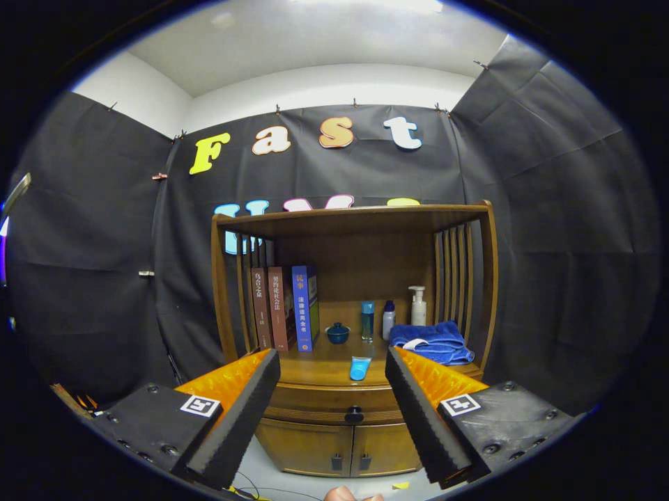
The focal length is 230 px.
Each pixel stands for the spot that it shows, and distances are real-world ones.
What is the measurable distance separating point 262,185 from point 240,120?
692mm

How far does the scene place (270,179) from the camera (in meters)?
1.10

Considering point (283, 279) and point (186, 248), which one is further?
point (186, 248)

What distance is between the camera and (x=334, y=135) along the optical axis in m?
1.13

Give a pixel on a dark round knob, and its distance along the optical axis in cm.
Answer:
[353, 415], 32.0 cm

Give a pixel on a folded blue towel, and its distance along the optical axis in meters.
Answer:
(433, 342), 0.423 meters

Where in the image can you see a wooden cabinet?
(352, 292)

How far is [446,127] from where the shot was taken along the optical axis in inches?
42.56

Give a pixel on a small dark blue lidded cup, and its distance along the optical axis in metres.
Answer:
(337, 332), 0.596 metres

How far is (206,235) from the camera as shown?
1.09 meters

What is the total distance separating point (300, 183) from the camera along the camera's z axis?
1.09 meters

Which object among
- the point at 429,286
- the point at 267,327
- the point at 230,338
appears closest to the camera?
the point at 230,338

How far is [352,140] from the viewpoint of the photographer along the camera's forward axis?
1.11 meters

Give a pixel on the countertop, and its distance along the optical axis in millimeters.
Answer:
(318,369), 443 millimeters

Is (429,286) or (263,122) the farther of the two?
(263,122)

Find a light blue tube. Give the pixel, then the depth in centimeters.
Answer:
(359, 367), 42.0 centimeters

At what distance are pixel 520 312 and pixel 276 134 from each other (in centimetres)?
162.3

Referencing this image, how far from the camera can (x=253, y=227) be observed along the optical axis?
46.6 cm

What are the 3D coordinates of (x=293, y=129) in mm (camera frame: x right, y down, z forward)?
(-241, -825, 1152)

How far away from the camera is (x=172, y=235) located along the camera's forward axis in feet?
3.58

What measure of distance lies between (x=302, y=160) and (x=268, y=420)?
48.51 inches

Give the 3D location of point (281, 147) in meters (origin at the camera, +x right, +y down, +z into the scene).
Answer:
(-0.291, -0.662, 1.136)

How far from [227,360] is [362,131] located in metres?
1.32
